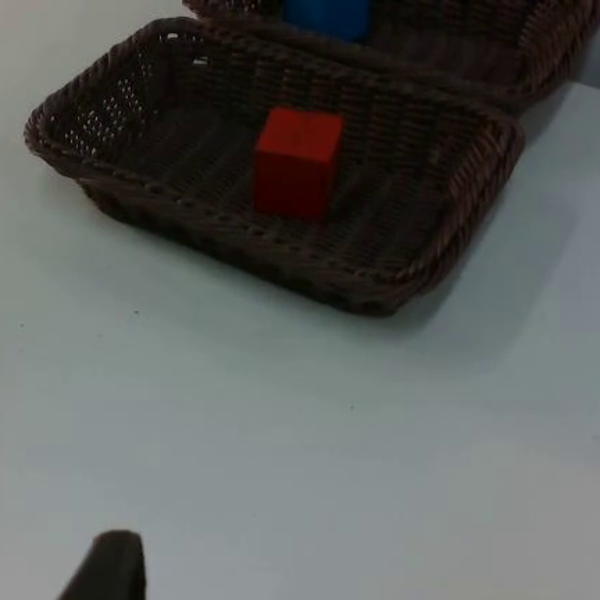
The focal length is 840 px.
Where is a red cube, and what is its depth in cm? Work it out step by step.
Location: (299, 161)
Edges: (286, 217), (304, 110)
Size in the image = sqrt((304 - 286)**2 + (217 - 110)**2) = 109 px
Physical size ~ 7.0 cm
Depth = focal length * physical size / size in the image = 840 * 7.0 / 109 = 53.9 cm
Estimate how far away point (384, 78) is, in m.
0.583
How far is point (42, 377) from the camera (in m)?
0.502
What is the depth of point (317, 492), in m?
0.445
